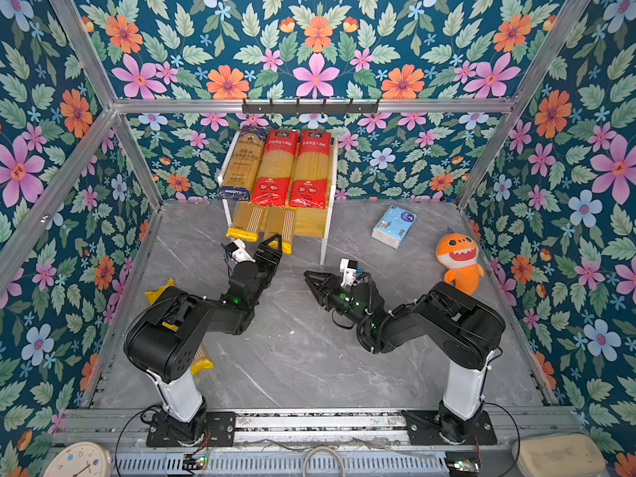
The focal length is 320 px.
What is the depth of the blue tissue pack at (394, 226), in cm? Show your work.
Opposite edges: (381, 217), (407, 234)
Actual span ≈ 10.3 cm
Span in pixels = √((407 − 381)² + (234 − 217)²) = 31 px
Depth = focal length × actual span / span in pixels = 320 × 10.3 / 31 = 106.3 cm
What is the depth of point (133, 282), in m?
1.071
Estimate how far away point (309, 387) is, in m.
0.824
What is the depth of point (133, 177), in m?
1.132
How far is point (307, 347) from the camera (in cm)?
88.8
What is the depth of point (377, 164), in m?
1.147
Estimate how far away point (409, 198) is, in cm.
126.9
